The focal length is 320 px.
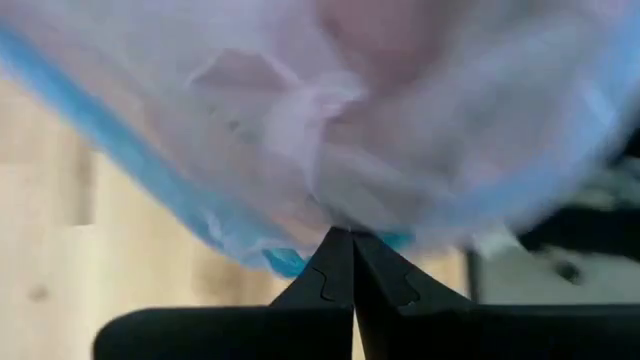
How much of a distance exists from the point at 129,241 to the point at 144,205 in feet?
0.115

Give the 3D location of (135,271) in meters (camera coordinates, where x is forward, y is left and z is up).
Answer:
(0.295, 0.172, -0.081)

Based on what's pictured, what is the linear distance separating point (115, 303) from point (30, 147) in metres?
0.162

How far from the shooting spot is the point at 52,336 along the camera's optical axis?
278 millimetres

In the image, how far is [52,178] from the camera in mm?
292

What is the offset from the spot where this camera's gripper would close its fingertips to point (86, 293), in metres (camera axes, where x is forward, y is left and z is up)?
(0.177, 0.221, -0.079)

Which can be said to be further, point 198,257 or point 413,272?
point 198,257

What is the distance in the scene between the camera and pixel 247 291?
0.309 meters

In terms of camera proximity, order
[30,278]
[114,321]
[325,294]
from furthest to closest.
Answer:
[30,278] > [325,294] > [114,321]

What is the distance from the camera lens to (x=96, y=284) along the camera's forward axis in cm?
28.9

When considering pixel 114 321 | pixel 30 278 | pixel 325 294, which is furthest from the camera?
pixel 30 278

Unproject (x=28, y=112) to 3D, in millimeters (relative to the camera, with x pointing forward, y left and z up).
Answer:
(295, 271, 65)

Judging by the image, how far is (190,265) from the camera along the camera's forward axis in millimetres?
303

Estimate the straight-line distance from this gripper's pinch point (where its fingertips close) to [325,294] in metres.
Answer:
0.050

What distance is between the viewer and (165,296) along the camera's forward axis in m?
0.297

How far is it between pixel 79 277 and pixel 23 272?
0.147 feet

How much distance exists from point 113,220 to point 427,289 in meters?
0.317

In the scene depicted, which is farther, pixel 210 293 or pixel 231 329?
pixel 210 293

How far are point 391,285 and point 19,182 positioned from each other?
14.29 inches

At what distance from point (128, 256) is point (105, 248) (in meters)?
0.021

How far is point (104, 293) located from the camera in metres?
0.289

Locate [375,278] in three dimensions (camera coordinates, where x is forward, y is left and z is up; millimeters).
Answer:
(70, -11, -20)

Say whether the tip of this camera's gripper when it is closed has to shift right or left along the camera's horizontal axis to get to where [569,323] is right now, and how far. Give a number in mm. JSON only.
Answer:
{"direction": "right", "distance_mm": 17}

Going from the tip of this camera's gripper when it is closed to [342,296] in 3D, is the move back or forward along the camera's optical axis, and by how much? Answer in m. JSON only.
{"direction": "back", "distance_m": 0.049}

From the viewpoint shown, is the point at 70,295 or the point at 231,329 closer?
the point at 231,329

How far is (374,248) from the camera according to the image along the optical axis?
3.30 inches

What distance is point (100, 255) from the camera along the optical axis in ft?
0.957
